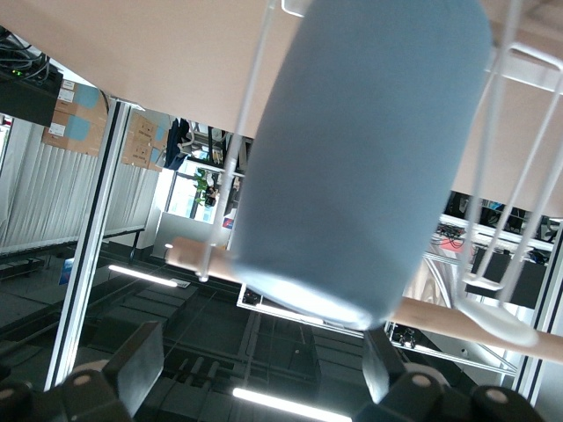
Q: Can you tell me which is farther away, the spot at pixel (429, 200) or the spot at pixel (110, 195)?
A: The spot at pixel (110, 195)
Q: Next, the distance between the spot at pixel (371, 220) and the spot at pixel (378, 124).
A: 0.034 m
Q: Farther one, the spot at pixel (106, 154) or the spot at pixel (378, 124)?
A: The spot at pixel (106, 154)
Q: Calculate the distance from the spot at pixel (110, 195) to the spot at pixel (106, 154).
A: 0.100 m
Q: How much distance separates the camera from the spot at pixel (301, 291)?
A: 0.116 m
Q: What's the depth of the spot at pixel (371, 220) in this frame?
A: 0.119 m
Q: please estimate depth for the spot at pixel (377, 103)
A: 0.121 m
